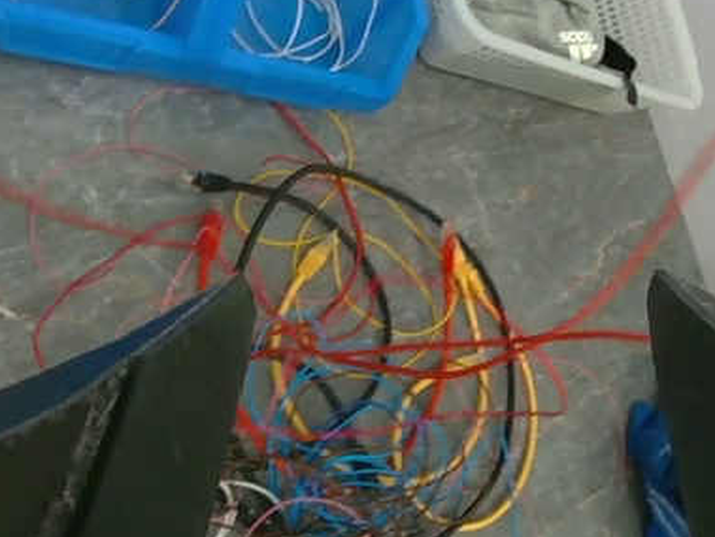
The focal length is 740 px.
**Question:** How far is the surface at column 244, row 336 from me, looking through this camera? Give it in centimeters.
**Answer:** 14.7 cm

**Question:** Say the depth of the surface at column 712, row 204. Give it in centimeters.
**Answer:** 85.1 cm

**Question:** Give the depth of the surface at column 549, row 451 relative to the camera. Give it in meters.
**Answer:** 0.625 m

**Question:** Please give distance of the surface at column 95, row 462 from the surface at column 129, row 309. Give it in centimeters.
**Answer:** 40.3 cm

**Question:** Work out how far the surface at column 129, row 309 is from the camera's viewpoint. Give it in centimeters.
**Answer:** 47.9 cm

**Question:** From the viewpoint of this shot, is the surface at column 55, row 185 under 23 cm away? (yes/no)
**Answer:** no

